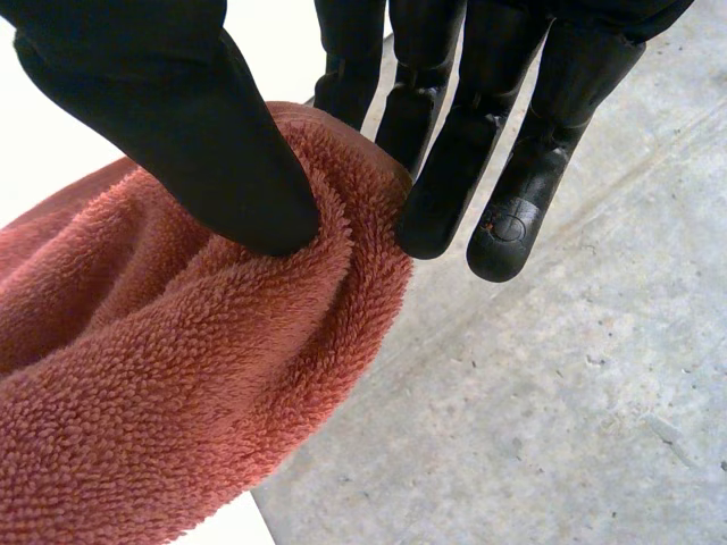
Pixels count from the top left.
How far does point (434, 377) lie from the point of view of this shot (centimetres)? 71.9
For this image, determine the depth of point (453, 353). Use centimetres. 72.1
Point (452, 357) is how far from the camera (centimetres)? 72.0
From the camera, how far is point (386, 413) (centimetres)? 72.4
What distance is point (526, 323) from the camera at (centimetres)? 70.2
Report the depth value at point (595, 343). Use centimetres. 66.3
How far from the camera would you say point (624, 510) is (centimetres)? 59.1
I'd like to know the distance between point (386, 413) and point (452, 357). Use centimetres. 14.1
